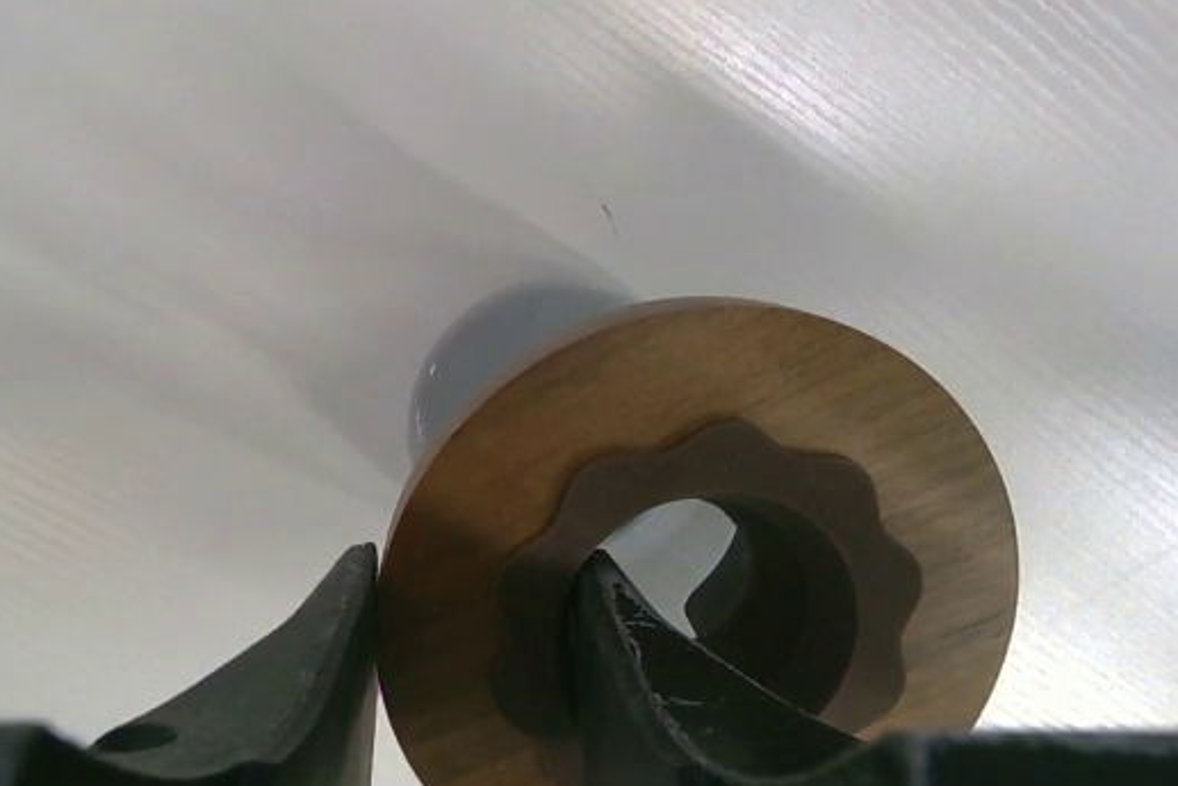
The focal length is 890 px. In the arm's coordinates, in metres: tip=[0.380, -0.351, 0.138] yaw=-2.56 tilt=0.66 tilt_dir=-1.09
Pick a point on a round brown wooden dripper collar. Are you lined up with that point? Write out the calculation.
Round brown wooden dripper collar: at (855, 477)
Going straight down, the gripper lands at: (484, 566)
Offset right in the image: about 0.054 m
Offset up in the image: about 0.018 m
Image right, in the arm's axes = (cos(yaw), sin(yaw)) = (cos(-2.56), sin(-2.56)) = (-0.836, -0.549)
Image up, in the arm's axes = (-sin(yaw), cos(yaw)) = (0.549, -0.836)
Move = offset right * image right + offset up * image up = 0.054 * (-0.836, -0.549) + 0.018 * (0.549, -0.836) = (-0.035, -0.045) m
Goal = tip + move = (0.380, -0.351) + (-0.035, -0.045) = (0.345, -0.396) m
Length of the move = sqrt((-0.035)^2 + (-0.045)^2) = 0.057 m
Lined up (within 0.02 m)? 0.057 >= 0.02, so no
